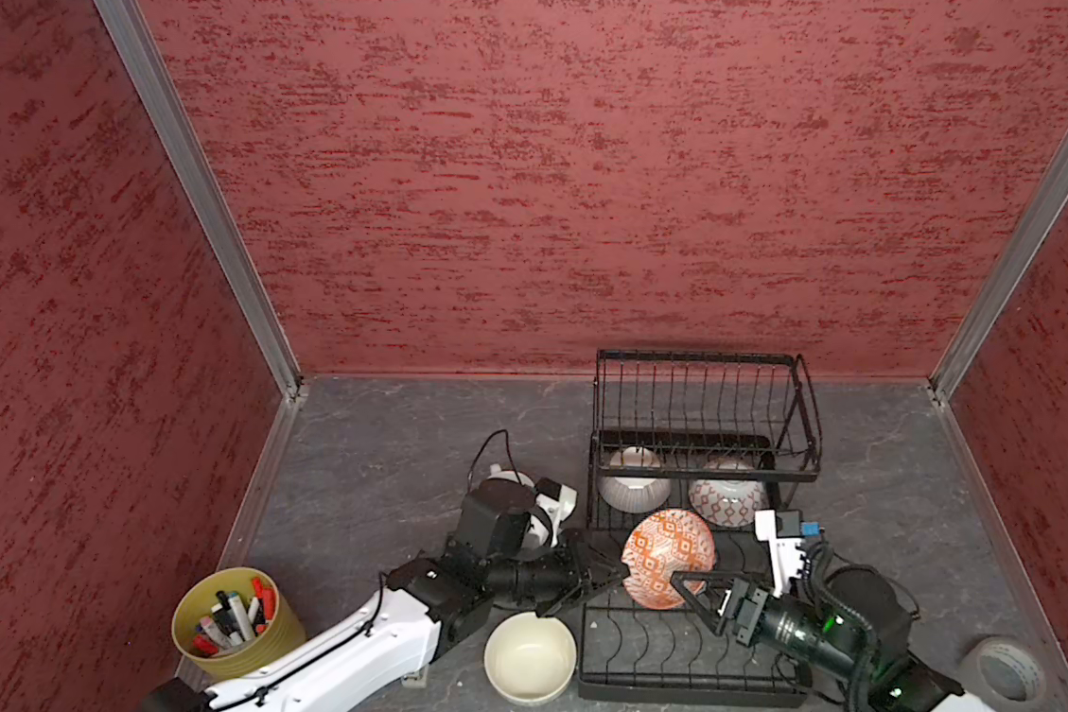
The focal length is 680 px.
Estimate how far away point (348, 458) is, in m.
1.125
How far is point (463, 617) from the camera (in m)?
0.606
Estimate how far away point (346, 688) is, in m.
0.510
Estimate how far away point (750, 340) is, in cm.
120.3
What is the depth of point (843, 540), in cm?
103.7
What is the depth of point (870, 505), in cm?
107.4
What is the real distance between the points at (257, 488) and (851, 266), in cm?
103.7
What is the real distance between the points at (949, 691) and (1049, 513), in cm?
54.7
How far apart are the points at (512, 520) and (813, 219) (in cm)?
68.8
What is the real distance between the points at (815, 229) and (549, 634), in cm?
71.1
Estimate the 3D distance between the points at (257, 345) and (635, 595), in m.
0.813
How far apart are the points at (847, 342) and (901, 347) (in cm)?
10.3
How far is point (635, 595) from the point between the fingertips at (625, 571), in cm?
3.1
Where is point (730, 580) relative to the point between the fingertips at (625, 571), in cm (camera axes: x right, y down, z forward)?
9.9, -1.1, -10.6
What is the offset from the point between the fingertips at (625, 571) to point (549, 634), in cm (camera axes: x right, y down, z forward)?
-9.4, 10.2, 10.2
